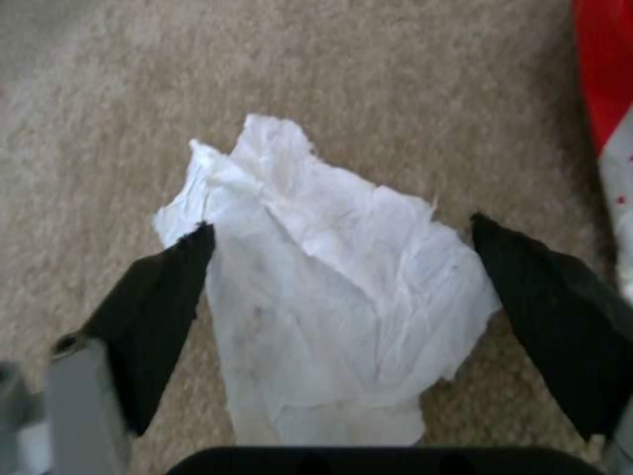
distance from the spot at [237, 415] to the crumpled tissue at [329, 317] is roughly 1.7 inches
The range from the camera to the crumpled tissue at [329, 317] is 4.6 inches.
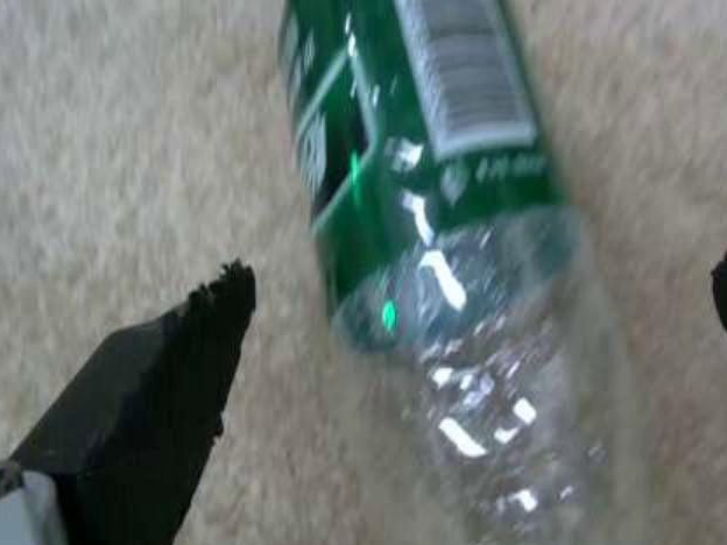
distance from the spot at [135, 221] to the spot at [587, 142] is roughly 4.8 inches
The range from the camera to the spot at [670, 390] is 4.7 inches.
